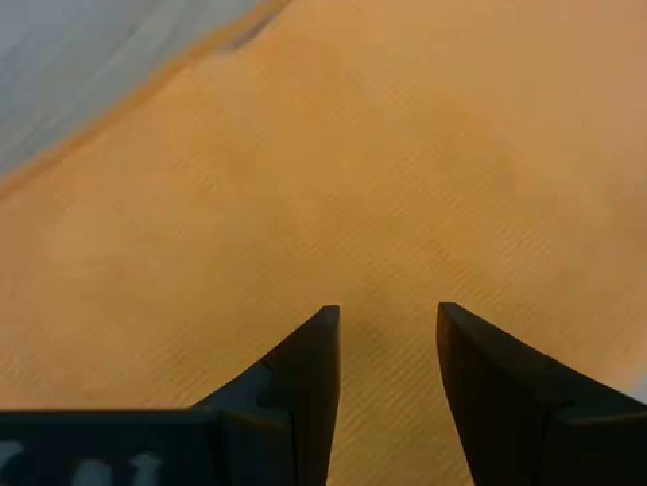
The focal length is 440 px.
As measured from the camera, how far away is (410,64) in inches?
5.41

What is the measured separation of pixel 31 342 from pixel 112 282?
2.5cm

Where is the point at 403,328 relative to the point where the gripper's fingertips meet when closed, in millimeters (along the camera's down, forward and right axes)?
(4, 17, 8)

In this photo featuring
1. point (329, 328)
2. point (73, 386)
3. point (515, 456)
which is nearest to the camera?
point (515, 456)

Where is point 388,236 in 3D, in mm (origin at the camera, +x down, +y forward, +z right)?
(-2, 129, 20)

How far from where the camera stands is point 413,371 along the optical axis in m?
0.124

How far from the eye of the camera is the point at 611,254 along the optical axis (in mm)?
133

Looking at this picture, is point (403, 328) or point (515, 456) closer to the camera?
point (515, 456)

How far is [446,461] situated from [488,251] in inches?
2.44

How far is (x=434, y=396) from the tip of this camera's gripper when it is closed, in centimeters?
3.2

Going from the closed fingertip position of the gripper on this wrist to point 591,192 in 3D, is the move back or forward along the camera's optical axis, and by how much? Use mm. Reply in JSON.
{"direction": "forward", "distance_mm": 27}

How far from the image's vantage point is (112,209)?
123mm

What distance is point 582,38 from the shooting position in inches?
5.68

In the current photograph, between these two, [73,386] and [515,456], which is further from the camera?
[73,386]

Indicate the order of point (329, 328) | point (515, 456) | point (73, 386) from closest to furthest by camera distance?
point (515, 456) → point (329, 328) → point (73, 386)

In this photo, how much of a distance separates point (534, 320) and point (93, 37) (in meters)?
0.153

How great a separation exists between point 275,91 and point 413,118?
0.141 feet

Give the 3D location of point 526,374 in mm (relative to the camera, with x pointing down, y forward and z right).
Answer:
(20, 66, 32)

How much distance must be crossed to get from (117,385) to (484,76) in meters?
0.142

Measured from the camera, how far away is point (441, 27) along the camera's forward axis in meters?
0.140

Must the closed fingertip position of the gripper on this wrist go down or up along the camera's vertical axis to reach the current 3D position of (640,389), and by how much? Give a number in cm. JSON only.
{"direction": "down", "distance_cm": 2.5}

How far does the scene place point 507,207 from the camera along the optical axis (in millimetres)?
133

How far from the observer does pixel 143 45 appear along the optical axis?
5.07 inches

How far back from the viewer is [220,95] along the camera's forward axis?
13.0cm

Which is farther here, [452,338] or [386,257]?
[386,257]

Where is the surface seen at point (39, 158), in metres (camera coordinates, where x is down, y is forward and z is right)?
(-0.023, 0.122, -0.077)

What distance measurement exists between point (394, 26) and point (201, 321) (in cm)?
10.8
